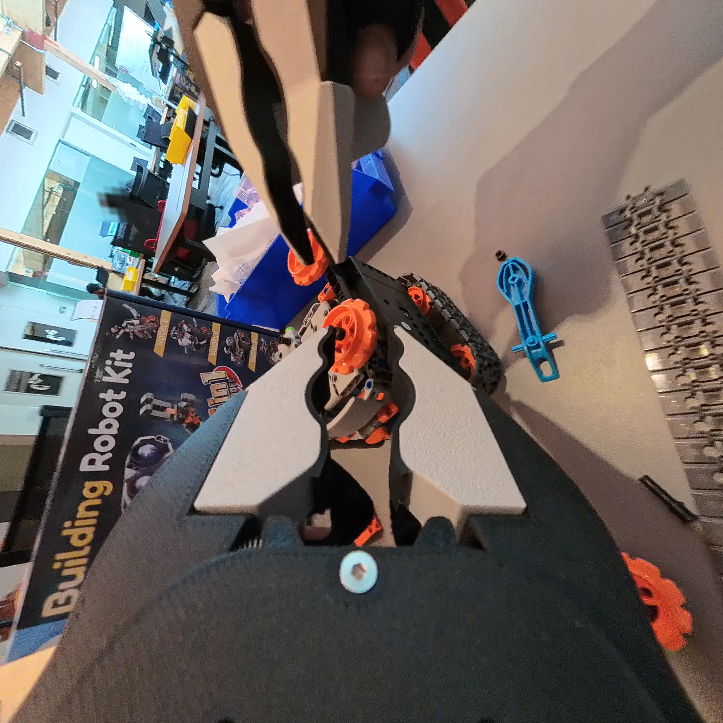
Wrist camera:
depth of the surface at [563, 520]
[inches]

~2.4 inches

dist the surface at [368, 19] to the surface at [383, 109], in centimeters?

~3.5 centimeters

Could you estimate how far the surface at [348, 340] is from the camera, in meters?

~0.148 meters

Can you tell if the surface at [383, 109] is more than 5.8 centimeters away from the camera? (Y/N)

Y

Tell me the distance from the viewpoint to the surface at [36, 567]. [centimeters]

~21.4 centimeters

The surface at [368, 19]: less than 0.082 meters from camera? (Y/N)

N

